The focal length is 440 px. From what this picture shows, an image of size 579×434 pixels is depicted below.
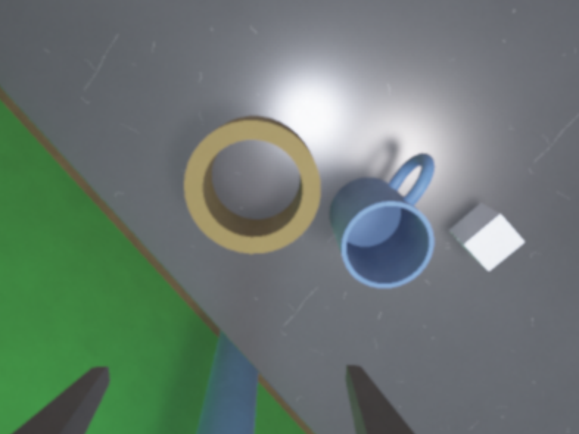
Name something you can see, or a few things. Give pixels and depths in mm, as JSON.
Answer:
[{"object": "mug", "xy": [385, 231], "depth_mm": 391}, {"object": "block", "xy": [486, 236], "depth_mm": 361}]

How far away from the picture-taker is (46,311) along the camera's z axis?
2.237 ft

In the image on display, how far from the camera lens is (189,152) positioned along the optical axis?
37.1cm

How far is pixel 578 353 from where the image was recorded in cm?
44.0

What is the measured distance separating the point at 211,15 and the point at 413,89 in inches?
6.69

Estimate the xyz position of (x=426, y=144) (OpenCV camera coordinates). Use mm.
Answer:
(117, -61, 373)

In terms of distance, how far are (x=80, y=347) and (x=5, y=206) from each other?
27.6 centimetres

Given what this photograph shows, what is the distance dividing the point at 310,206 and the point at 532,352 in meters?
0.291

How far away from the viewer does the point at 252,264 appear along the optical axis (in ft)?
1.319

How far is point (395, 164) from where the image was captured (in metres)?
0.378

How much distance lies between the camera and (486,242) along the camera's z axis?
14.26 inches

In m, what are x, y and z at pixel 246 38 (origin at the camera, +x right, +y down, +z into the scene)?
(-0.033, -0.139, 0.346)

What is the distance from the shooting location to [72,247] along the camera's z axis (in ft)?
2.737

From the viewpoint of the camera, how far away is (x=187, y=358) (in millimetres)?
937
